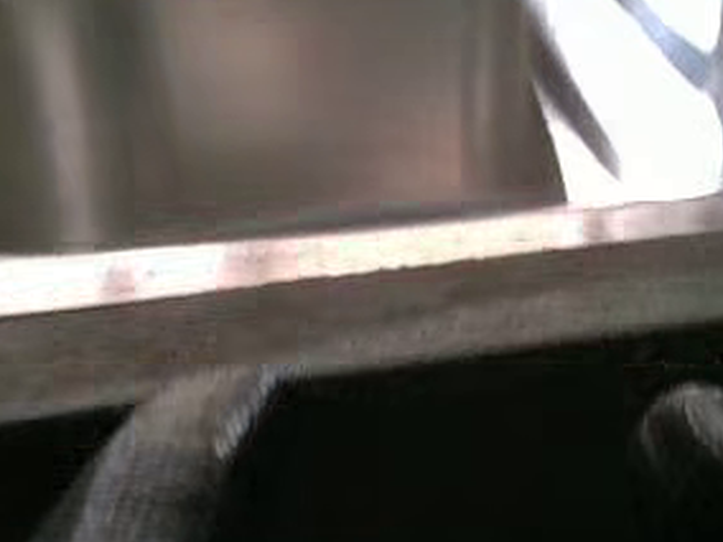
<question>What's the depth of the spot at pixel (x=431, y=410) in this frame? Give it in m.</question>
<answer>0.173 meters</answer>
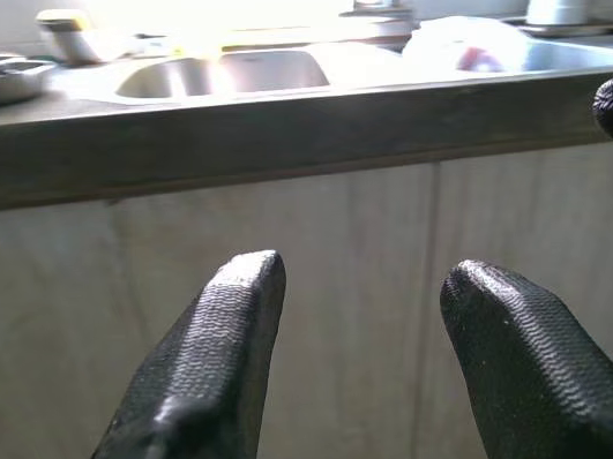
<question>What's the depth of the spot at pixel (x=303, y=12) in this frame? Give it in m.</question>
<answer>0.965 meters</answer>
